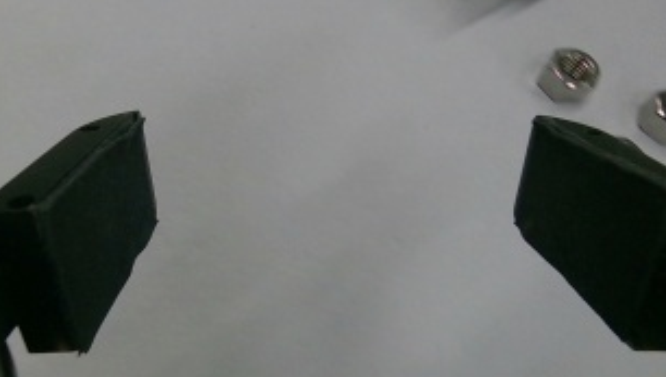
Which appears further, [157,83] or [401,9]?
[401,9]

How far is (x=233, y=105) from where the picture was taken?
19.7cm

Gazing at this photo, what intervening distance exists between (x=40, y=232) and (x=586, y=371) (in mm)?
172

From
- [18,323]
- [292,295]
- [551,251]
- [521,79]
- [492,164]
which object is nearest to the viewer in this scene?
[18,323]

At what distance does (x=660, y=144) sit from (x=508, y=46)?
0.254 feet

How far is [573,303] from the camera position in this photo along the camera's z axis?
175 mm

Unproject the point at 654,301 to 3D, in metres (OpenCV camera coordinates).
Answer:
(0.050, 0.018, 0.075)

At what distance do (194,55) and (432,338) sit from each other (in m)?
0.152

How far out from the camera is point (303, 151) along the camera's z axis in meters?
0.191

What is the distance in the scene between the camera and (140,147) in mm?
93

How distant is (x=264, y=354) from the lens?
0.156 m

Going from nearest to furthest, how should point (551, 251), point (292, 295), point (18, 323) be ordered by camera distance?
point (18, 323) < point (551, 251) < point (292, 295)

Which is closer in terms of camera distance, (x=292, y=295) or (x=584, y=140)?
(x=584, y=140)

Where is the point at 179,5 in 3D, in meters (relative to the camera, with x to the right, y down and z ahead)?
(-0.073, -0.086, 0.218)

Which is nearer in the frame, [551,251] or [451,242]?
[551,251]

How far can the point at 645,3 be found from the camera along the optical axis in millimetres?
247

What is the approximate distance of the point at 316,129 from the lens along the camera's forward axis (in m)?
0.196

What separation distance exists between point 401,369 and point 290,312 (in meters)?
0.042

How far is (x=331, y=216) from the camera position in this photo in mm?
180

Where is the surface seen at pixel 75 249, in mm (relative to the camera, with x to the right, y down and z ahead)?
(-40, 9, 71)

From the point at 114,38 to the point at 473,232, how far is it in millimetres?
175

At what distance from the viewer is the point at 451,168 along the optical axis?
0.194 meters

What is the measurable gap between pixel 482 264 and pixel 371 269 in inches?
1.64
